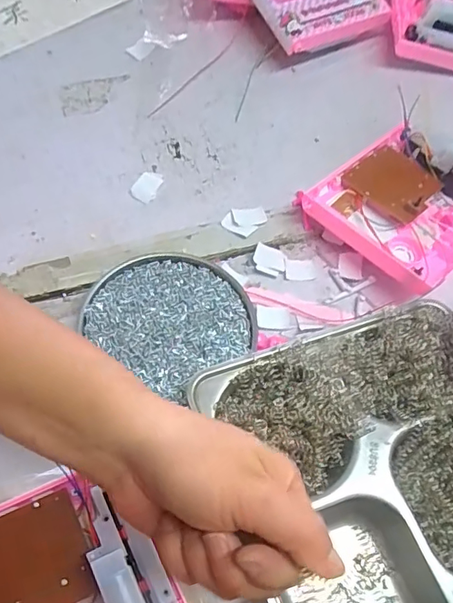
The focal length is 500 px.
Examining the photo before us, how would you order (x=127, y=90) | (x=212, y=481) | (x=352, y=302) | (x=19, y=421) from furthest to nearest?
(x=127, y=90), (x=352, y=302), (x=19, y=421), (x=212, y=481)

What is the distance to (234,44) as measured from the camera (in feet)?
1.91

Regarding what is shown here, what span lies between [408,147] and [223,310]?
0.821 ft

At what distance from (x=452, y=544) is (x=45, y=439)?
0.27 metres

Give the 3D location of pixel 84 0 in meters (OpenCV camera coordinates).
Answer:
(-0.161, -0.327, 0.604)

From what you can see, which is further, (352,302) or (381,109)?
(381,109)

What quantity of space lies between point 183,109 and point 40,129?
142mm

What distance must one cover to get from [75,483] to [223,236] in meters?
0.25

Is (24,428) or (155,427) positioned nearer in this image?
(155,427)

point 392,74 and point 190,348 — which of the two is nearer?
point 190,348

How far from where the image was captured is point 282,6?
54.6 cm

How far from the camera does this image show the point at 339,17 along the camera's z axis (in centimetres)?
56.0

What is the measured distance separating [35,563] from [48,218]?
0.961 ft

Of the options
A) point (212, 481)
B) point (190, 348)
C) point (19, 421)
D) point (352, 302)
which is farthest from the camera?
point (352, 302)

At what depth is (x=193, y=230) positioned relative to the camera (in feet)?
1.49

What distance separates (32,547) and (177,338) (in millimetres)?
182

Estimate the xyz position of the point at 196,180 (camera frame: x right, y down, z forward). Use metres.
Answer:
(-0.030, -0.108, 0.485)

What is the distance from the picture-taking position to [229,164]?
19.62 inches

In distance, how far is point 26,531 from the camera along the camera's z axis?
28.1 cm

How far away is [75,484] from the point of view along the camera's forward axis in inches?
11.74

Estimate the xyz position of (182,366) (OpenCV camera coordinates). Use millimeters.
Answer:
(-35, 52, 380)

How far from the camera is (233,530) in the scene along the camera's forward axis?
20.3cm

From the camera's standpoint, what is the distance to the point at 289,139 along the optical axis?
51.8cm
